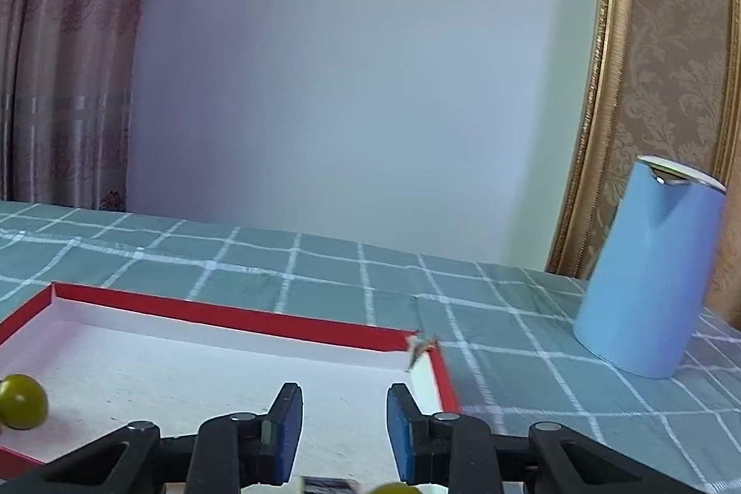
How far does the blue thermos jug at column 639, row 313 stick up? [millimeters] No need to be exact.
214
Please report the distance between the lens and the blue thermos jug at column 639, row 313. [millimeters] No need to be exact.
428
